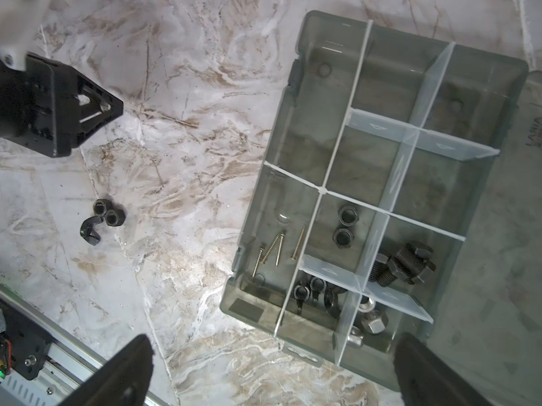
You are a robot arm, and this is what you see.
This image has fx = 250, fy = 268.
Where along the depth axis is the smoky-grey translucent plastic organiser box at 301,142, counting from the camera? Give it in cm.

Estimated at 29.1 cm.

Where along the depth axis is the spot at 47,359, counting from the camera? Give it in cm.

About 37.7 cm from the camera.

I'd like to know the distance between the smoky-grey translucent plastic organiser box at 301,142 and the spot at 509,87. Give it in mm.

~193 mm

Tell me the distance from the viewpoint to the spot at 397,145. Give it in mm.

Estimated at 271 mm.

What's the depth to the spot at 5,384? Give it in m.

0.391 m.

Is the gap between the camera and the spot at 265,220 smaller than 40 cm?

yes

